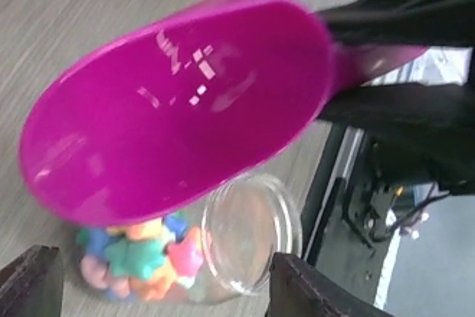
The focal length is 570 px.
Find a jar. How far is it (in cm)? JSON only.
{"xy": [206, 252], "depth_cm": 27.4}
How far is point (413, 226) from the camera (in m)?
0.678
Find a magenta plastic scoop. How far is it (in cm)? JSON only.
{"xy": [193, 98], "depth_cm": 19.0}
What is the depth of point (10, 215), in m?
0.330
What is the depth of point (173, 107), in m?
0.187
